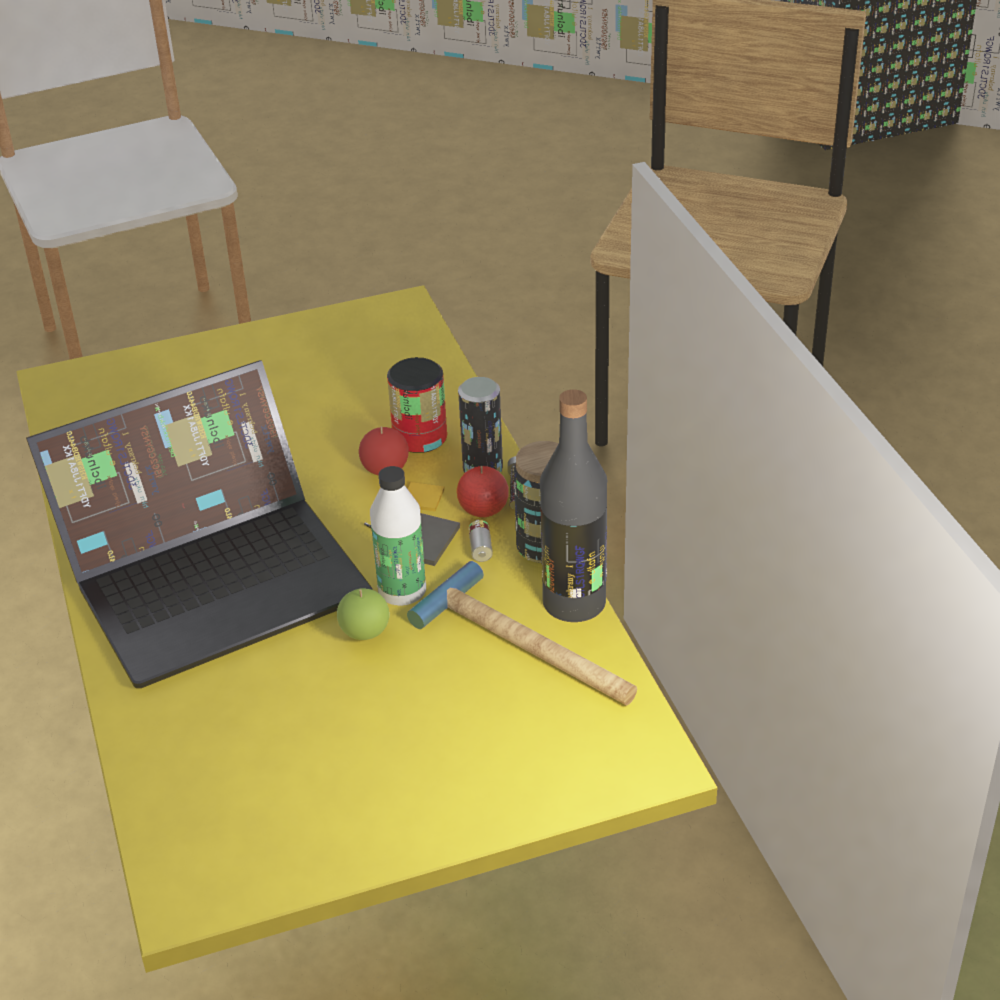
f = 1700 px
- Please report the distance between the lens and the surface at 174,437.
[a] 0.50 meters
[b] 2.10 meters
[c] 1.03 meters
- [b] 2.10 meters
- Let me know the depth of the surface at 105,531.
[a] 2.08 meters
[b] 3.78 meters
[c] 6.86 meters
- [a] 2.08 meters
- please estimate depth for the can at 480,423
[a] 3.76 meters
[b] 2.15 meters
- [b] 2.15 meters
